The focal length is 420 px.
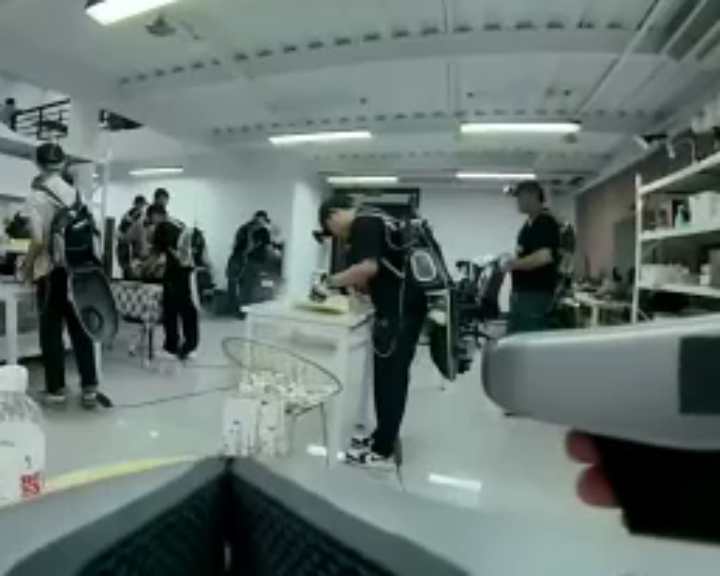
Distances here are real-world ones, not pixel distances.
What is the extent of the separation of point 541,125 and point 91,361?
455.2 centimetres

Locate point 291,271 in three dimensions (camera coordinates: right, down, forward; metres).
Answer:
(-0.765, -0.188, 4.768)

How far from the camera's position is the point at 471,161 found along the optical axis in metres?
5.121

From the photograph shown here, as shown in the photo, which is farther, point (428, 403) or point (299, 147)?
point (299, 147)

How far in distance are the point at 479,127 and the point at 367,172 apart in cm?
143.7

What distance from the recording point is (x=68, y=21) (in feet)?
7.880

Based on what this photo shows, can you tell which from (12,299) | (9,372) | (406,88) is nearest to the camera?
(9,372)

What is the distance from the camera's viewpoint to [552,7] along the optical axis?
107.05 inches

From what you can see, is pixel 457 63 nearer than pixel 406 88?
Yes

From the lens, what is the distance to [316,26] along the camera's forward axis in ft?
9.760

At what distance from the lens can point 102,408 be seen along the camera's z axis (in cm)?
229.4

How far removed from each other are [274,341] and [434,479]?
3.639 ft

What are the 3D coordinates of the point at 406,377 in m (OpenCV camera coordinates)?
(0.249, 0.470, 2.283)

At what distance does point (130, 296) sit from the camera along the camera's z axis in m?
3.549

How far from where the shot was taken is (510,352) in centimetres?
13.6

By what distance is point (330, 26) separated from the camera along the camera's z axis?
2.980 metres

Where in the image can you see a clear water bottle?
(9, 439)

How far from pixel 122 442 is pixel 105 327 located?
704mm
